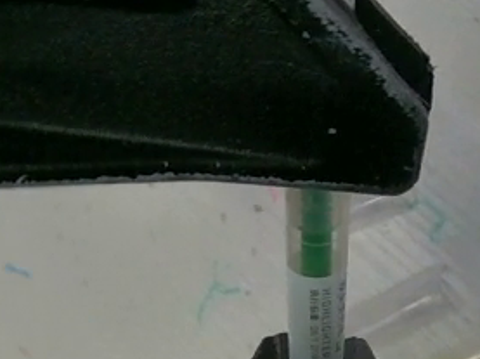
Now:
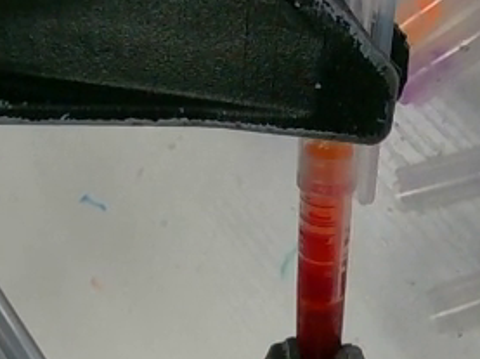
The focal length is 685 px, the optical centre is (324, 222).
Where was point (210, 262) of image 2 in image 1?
[131, 316]
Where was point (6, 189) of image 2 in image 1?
out of view
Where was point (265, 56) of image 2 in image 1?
moved
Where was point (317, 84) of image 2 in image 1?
moved
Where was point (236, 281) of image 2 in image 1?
[156, 332]
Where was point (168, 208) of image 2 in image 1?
[88, 268]
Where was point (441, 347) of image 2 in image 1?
out of view
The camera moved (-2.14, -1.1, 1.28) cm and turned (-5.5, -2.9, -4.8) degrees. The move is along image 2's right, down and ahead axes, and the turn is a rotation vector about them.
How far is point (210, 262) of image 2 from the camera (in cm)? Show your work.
Same point in image 1: (131, 316)
Lens distortion: small
Without the rotation = (131, 316) rotated by (5.5, 2.9, 4.8) degrees = (165, 234)
Shift in x = 165 − 210 = -45 px
Pixels from centre = 165 − 324 = -159 px
Depth = (focal length × move right − pixels from centre × move ahead) / shift = (685 × (-2.14) − (-159) × 1.28) / (-45) = (-1465.9 − (-203.52)) / (-45) = -1262.38 / (-45) = 28.1 cm
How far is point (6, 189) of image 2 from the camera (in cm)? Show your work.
Same point in image 1: out of view, so can't triangulate
Depth ≈ 33.2 cm
